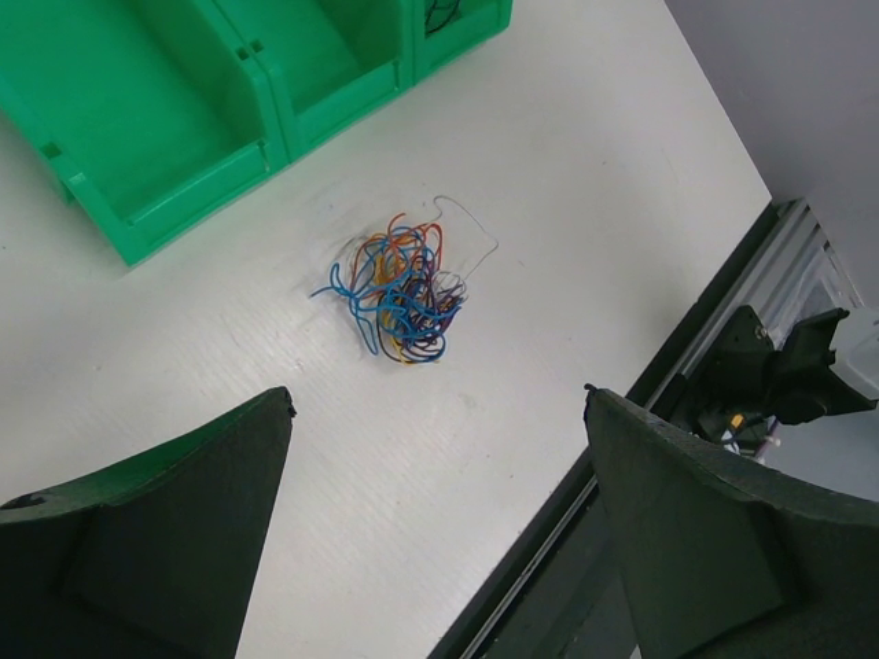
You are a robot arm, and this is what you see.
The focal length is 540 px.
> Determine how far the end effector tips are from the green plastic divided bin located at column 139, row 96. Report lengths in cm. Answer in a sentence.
I estimate 32.0 centimetres.
